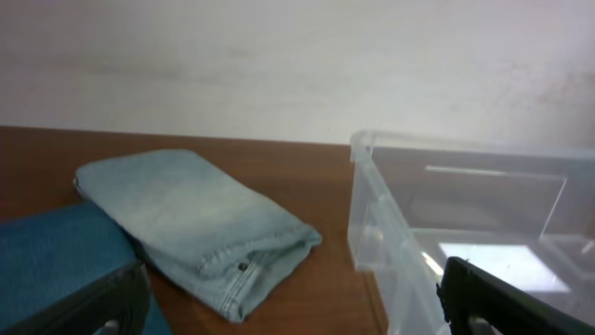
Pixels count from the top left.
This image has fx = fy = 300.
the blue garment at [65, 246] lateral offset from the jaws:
Left 8.1 in
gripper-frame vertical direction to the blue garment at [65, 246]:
Down
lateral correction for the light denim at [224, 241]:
Left
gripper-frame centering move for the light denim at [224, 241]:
Left 2.8 in and down 4.7 in
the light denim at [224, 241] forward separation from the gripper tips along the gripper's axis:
6.3 in
